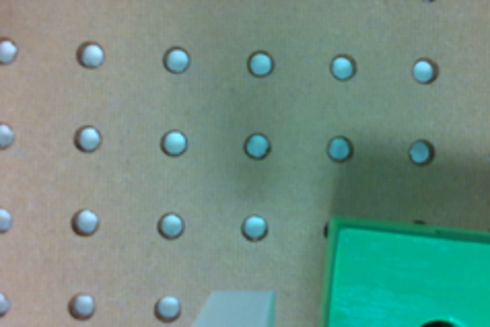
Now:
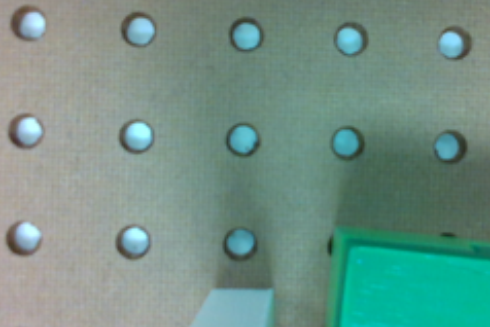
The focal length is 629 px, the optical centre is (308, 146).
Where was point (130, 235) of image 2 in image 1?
[168, 221]
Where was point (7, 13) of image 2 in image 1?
[73, 47]
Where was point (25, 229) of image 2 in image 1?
[86, 215]
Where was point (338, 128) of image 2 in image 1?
[333, 137]
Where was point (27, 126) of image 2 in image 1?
[89, 135]
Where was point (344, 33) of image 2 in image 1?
[338, 63]
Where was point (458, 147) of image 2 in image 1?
[428, 152]
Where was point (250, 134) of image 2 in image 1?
[263, 142]
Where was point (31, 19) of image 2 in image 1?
[92, 51]
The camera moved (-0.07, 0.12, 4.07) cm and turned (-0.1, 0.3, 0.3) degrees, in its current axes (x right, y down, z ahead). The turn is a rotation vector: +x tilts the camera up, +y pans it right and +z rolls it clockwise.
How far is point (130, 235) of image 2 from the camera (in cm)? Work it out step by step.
Same point in image 1: (168, 221)
Lens distortion: small
With the camera's turn undone = (168, 221) rotated by (0.1, -0.3, -0.3) degrees = (165, 221)
Shift in x = 165 − 130 = 35 px
Pixels from centre = 165 − 308 = -143 px
Depth = (focal length × move right − pixels from centre × move ahead) ÷ shift = (629 × (-0.07) − (-143) × 4.07) ÷ 35 = (-44.03 − (-582.01)) ÷ 35 = 537.98 ÷ 35 = 15.4 cm
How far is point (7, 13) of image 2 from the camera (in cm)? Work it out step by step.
Same point in image 1: (73, 47)
Lens distortion: small
With the camera's turn undone = (73, 47) rotated by (0.1, -0.3, -0.3) degrees = (69, 47)
Shift in x = 69 − 7 = 62 px
Pixels from centre = 69 − 308 = -239 px
Depth = (focal length × move right − pixels from centre × move ahead) ÷ shift = (629 × (-0.07) − (-239) × 4.07) ÷ 62 = (-44.03 − (-972.73)) ÷ 62 = 928.7 ÷ 62 = 15.0 cm
